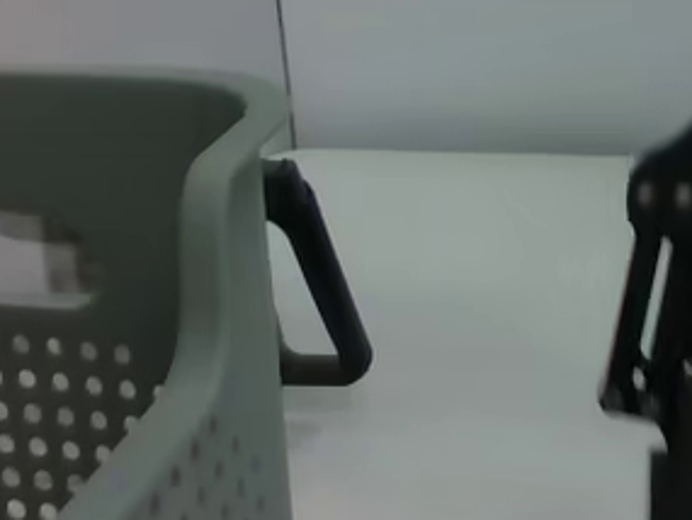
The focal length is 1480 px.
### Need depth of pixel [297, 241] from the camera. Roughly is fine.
Approximately 55cm

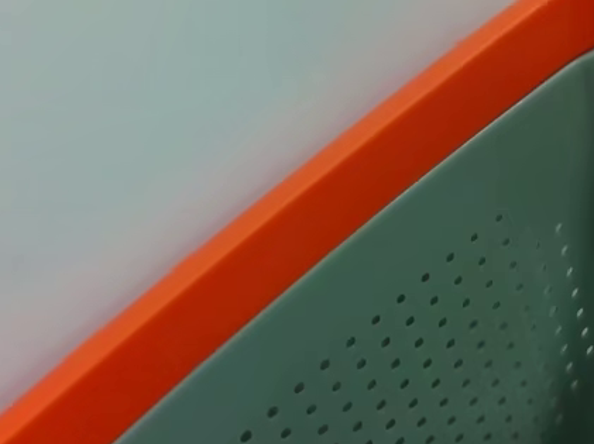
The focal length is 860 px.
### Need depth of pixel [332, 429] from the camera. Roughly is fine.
Approximately 25cm

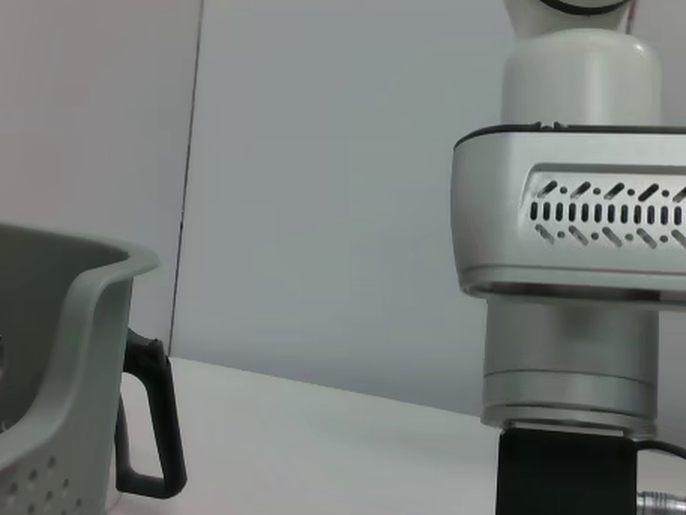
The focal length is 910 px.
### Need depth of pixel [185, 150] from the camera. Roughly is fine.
Approximately 89cm

